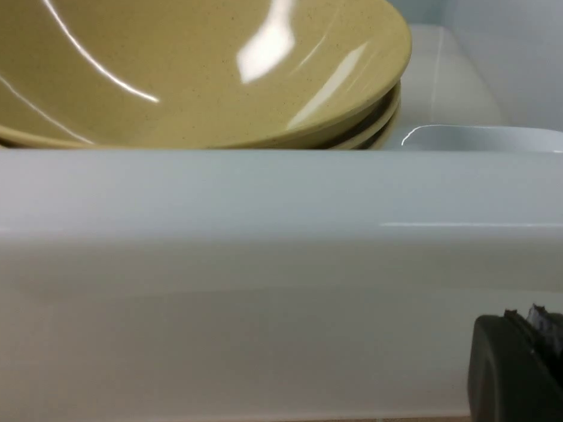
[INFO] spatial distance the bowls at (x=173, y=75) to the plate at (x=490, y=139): 19.8 cm
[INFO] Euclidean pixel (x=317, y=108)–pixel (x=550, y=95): 17.6 cm
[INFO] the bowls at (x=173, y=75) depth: 35.0 cm
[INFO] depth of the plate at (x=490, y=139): 28.5 cm
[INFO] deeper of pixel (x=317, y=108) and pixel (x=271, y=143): Pixel (x=317, y=108)
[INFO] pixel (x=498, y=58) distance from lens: 44.9 cm
